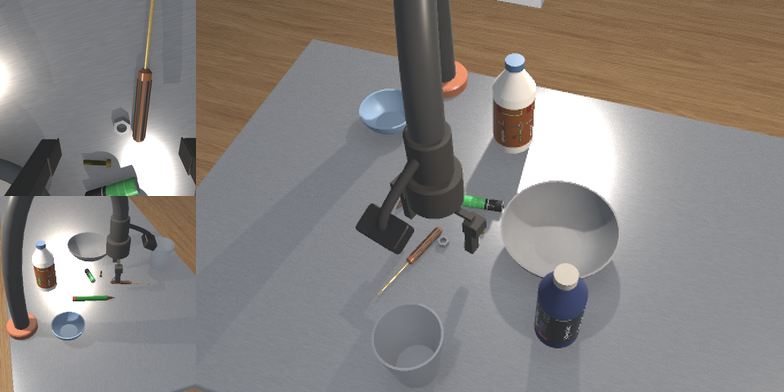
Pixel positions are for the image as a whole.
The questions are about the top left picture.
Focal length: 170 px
Operator: which direction should the robot hand go, and how much, to face the screwdriver located at 143,87 straight on
Answer in millimeters. No need to be exact.
Robot: 21 mm right, then 41 mm up.
Operator: Is the gripper currently to the right of the bolt located at 98,162, so that it must move left? (Y/N)
Robot: Y.
Operator: Aligning with the battery located at 117,188. Lateral correction? Vertical correction, in millimeters? No need to be exact.
Robot: 3 mm left, then 82 mm down.
